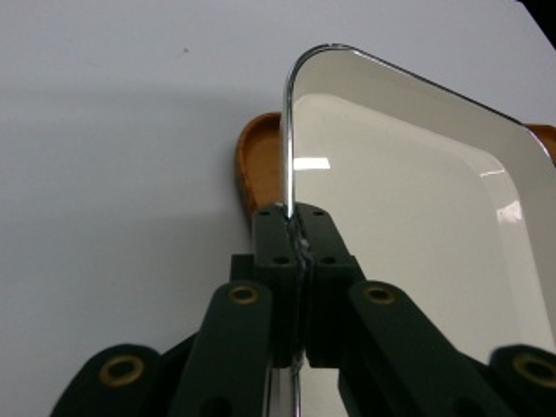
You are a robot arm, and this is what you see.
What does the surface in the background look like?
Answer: plain, smooth, pale grey or white
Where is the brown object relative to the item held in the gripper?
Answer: behind it, partly hidden
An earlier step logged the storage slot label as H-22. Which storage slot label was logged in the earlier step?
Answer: H-22
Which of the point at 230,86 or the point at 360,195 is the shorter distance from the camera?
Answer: The point at 360,195, it seems.
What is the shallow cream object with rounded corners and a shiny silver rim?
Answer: a tray or dish
